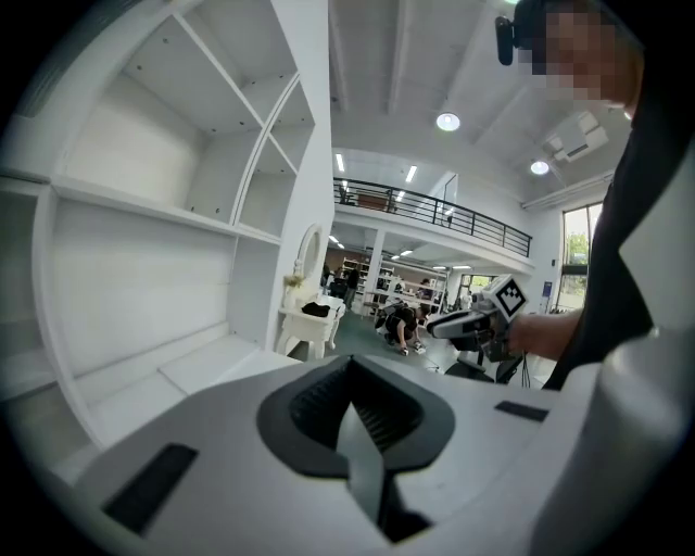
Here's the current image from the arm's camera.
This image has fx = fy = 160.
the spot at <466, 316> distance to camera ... 26.8cm
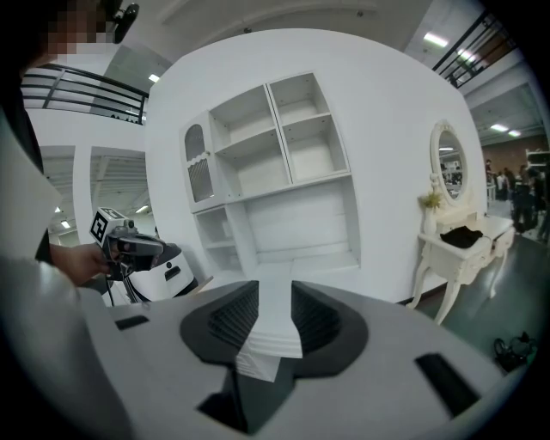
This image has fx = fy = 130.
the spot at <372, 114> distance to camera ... 60.7cm
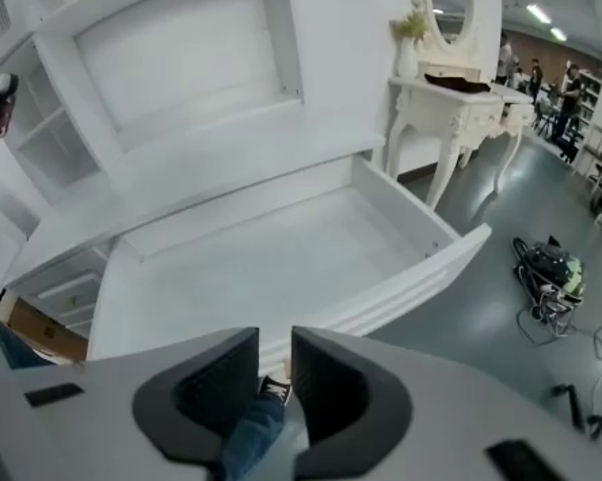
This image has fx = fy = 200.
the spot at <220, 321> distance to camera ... 30.2cm
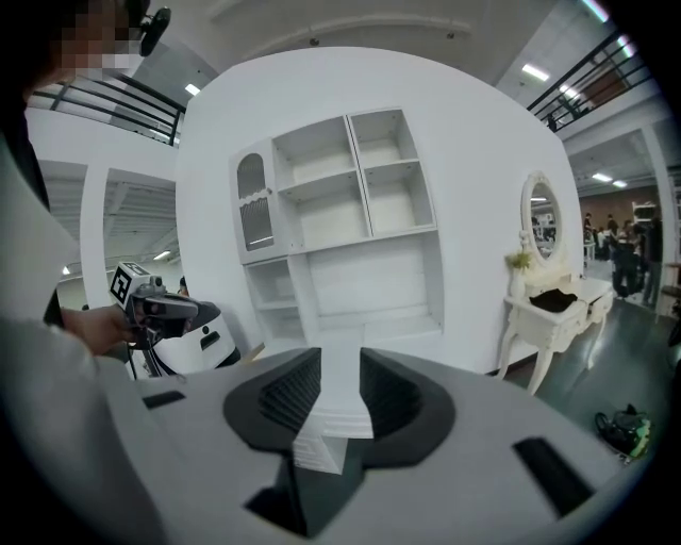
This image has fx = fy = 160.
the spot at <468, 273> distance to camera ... 83.8cm
